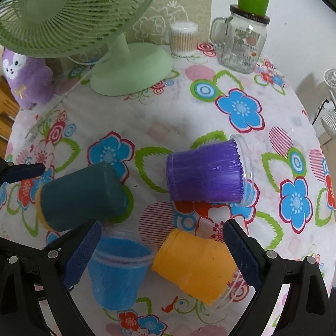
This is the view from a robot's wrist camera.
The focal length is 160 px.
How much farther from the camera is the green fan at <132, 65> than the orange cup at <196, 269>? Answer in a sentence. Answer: Measured from the camera, the green fan at <132, 65> sits behind the orange cup at <196, 269> by 13.4 cm.
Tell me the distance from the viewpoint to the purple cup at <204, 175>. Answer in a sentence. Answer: Measured from the camera, the purple cup at <204, 175> is 14.2 cm away.
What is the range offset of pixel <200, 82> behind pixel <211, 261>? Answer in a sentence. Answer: The difference in camera distance, pixel <200, 82> minus pixel <211, 261>, is 13.6 cm.
